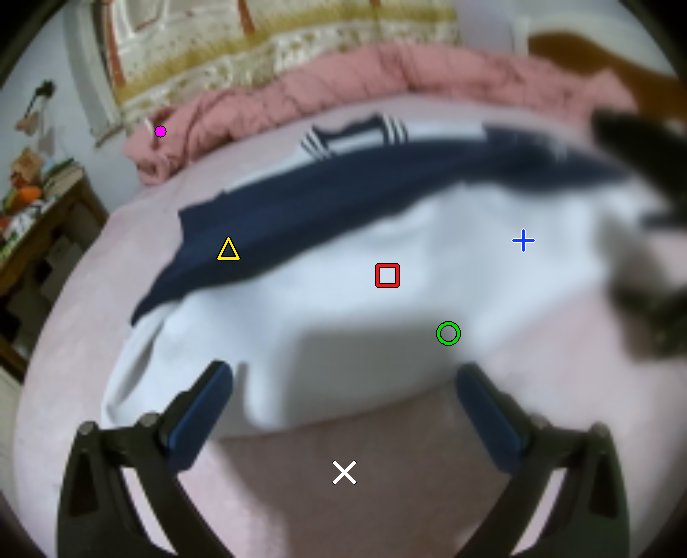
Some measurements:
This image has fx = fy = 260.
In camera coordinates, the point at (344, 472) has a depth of 10.0 centimetres.
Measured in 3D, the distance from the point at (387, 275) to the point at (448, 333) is 5.0 centimetres.
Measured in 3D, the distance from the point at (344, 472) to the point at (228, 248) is 16.9 centimetres.
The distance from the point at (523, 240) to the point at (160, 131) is 85.8 centimetres.
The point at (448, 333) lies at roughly 12.5 centimetres from the camera.
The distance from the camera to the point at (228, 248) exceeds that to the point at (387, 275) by 3.3 centimetres.
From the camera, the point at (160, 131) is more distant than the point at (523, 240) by 39.6 centimetres.
